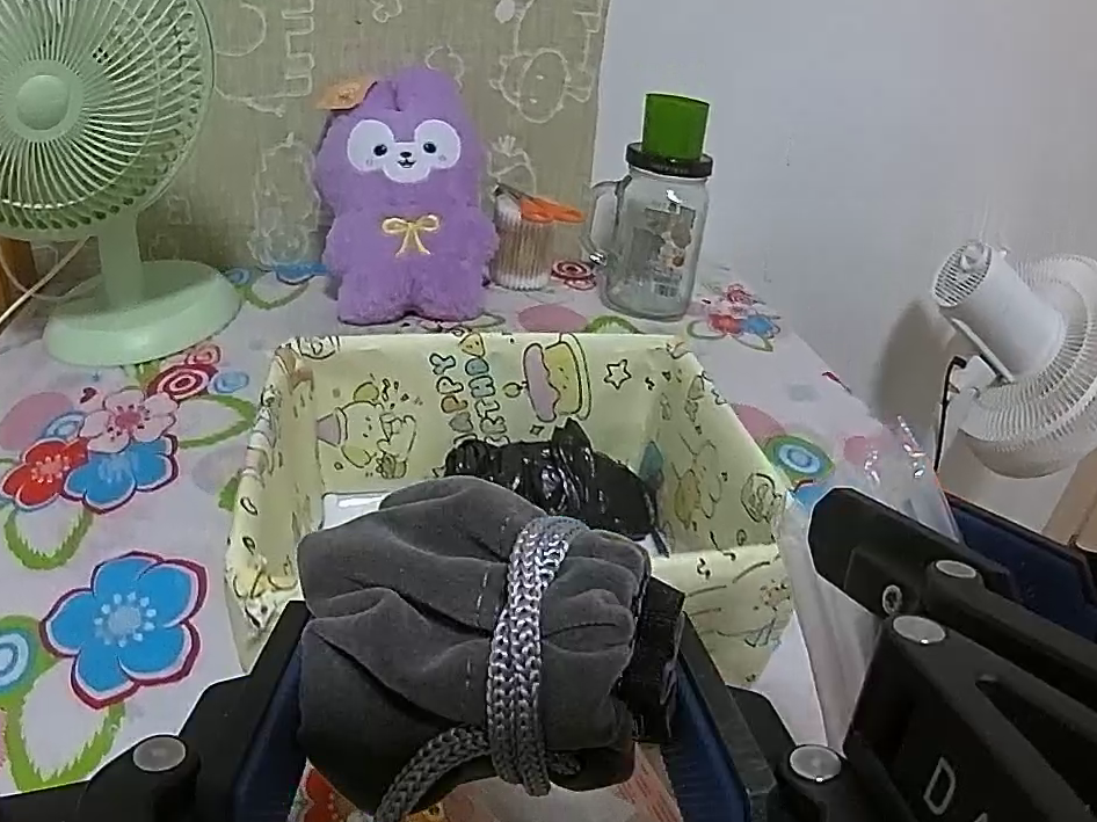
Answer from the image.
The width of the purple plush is 0.125m.
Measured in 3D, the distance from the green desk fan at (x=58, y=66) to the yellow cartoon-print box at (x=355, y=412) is 0.281m.
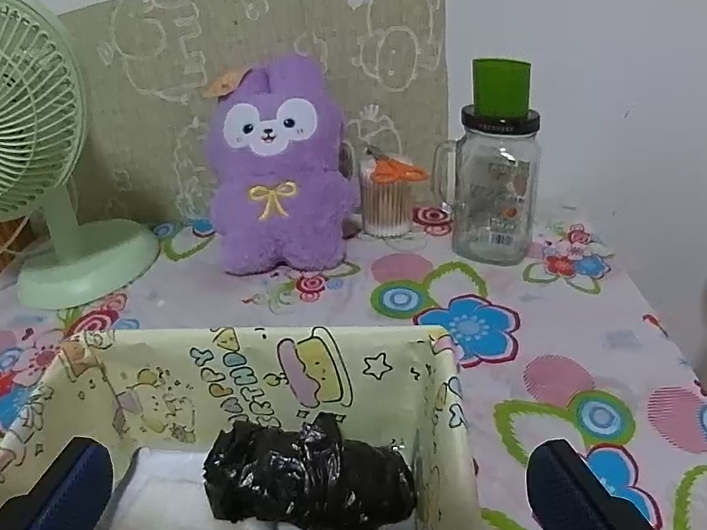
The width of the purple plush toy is 0.123m.
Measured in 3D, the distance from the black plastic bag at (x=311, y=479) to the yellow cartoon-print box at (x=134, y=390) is 0.111m.
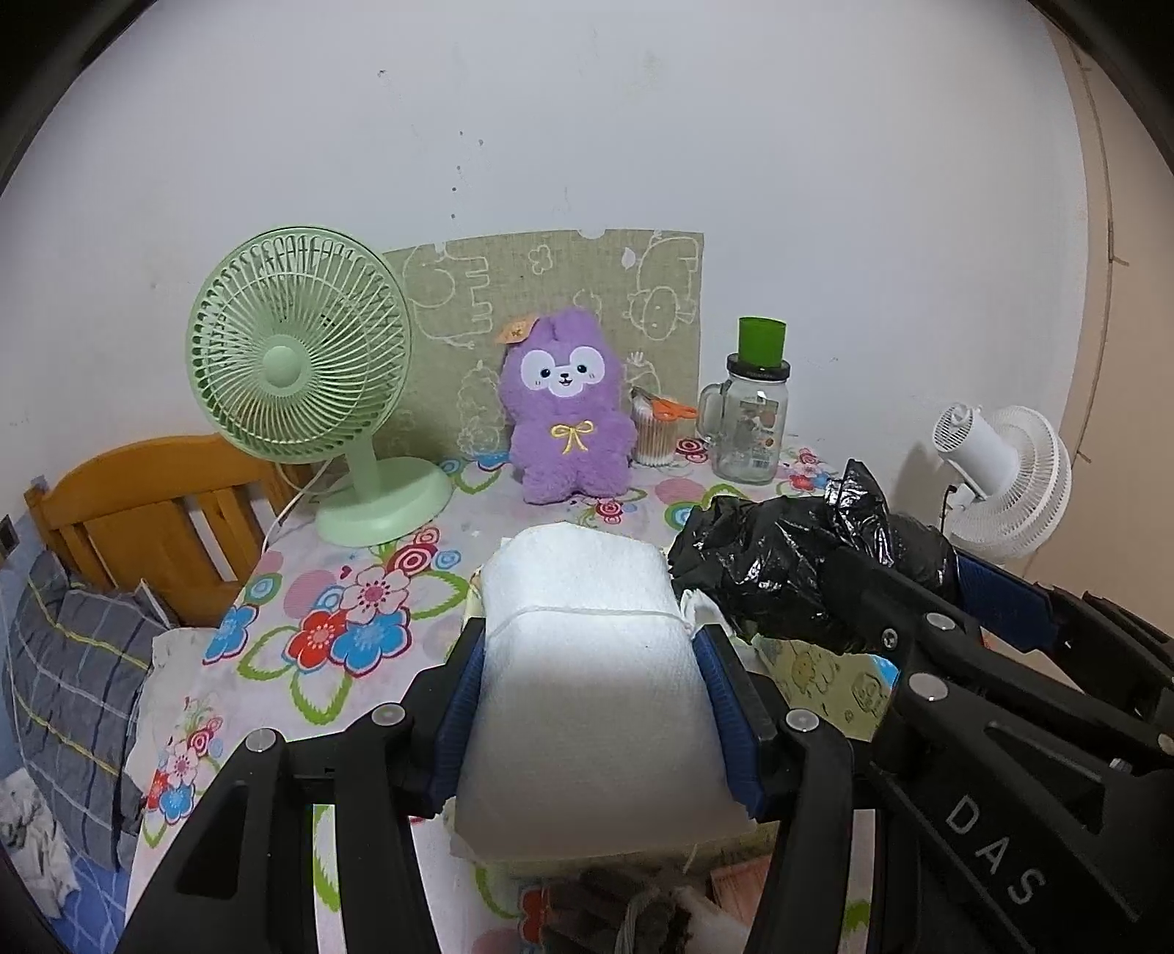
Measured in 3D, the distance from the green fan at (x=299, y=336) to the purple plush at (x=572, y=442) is 0.283m.
